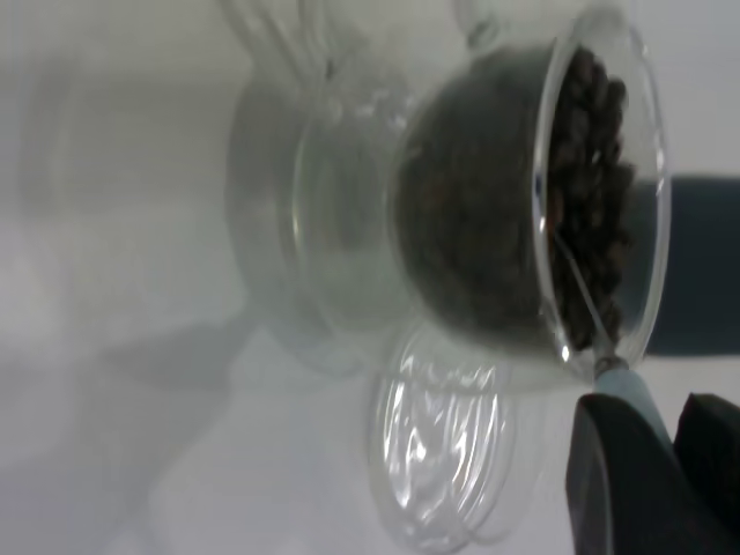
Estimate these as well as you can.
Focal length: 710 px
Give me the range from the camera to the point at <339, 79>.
0.219 m
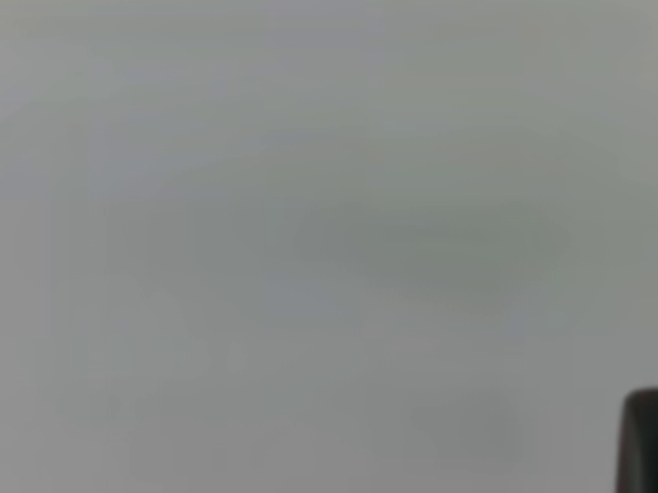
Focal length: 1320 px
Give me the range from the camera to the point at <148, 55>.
0.537 m
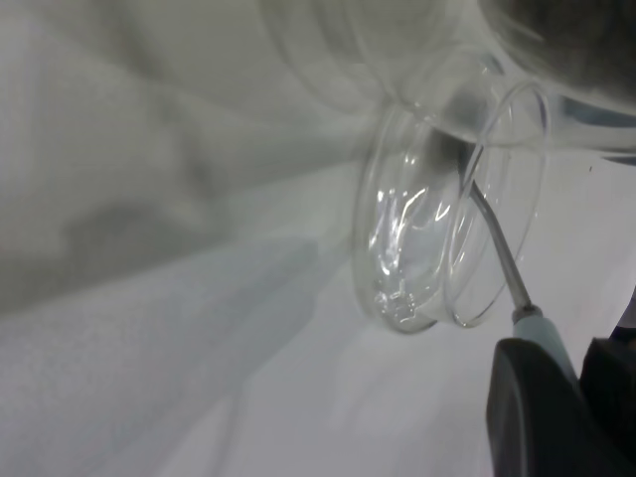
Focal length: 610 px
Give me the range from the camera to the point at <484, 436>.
0.384 m
